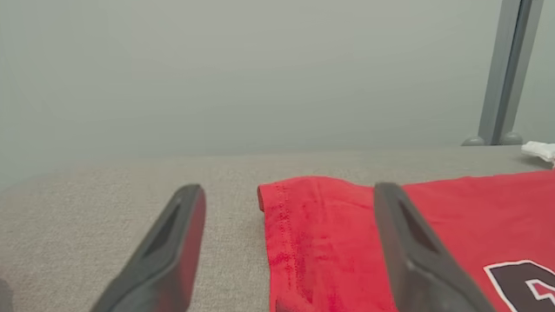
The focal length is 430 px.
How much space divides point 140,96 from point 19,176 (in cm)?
30.1

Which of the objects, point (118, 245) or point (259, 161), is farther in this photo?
point (259, 161)

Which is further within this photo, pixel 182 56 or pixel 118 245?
pixel 182 56

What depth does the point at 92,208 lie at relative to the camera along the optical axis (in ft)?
1.25

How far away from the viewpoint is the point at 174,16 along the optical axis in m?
0.67

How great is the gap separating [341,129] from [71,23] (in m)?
0.46

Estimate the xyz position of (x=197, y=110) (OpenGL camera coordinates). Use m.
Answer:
(-0.134, 0.077, -0.735)

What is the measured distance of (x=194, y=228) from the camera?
92 millimetres

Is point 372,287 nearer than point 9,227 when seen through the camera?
Yes

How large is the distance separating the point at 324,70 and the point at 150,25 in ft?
0.92

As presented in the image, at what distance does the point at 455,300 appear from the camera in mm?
69

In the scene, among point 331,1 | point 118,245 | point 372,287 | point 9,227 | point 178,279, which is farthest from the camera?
point 331,1

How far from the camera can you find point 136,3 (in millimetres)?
658

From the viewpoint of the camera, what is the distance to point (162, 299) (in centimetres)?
7.5

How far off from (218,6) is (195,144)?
0.24 m

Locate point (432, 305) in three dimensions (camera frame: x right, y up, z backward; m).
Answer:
(0.026, -0.025, -0.070)

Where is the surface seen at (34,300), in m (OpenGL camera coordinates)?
(-0.158, -0.094, -0.280)

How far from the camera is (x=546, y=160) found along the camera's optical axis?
15.31 inches

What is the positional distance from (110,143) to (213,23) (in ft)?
0.94

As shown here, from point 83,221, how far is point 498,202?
33.7 cm

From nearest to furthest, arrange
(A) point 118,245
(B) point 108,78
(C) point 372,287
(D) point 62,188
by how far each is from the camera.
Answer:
(C) point 372,287, (A) point 118,245, (D) point 62,188, (B) point 108,78

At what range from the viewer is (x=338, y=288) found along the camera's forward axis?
0.793 ft

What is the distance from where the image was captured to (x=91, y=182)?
0.43m
